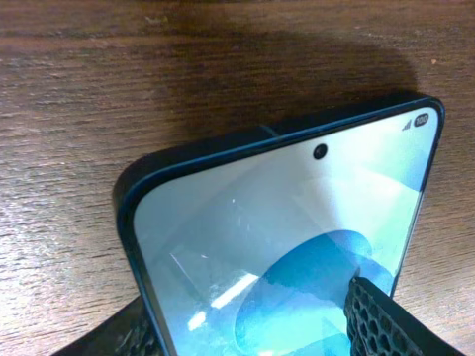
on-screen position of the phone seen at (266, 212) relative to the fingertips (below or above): Above.
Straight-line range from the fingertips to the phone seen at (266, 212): 34mm.
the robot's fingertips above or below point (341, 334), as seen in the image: Above.
